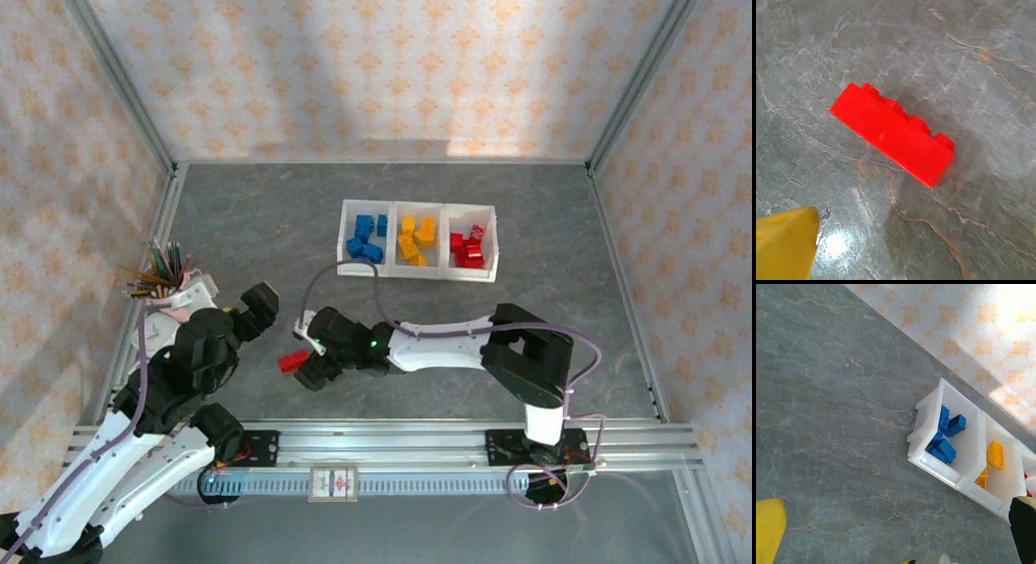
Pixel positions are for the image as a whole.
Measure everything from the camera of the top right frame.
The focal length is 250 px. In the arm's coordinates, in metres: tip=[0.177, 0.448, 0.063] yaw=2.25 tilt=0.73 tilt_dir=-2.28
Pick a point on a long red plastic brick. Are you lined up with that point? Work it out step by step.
Long red plastic brick: pixel (892, 134)
Where the gripper would land if lowered straight down: (941, 210)
Error right in the picture: about -0.018 m
Error up in the picture: about 0.036 m
Picture right, in the arm's axes = (cos(yaw), sin(yaw)) = (cos(2.25), sin(2.25)) = (-0.628, 0.778)
Picture up, in the arm's axes = (-sin(yaw), cos(yaw)) = (-0.778, -0.628)
Move = error right * picture right + error up * picture up = -0.018 * (-0.628, 0.778) + 0.036 * (-0.778, -0.628) = (-0.017, -0.037) m
Target = tip + move = (0.177, 0.448) + (-0.017, -0.037) = (0.160, 0.411) m
Length of the move = sqrt((-0.017)^2 + (-0.037)^2) = 0.041 m
Lined up (within 0.02 m)? 0.041 >= 0.02, so no
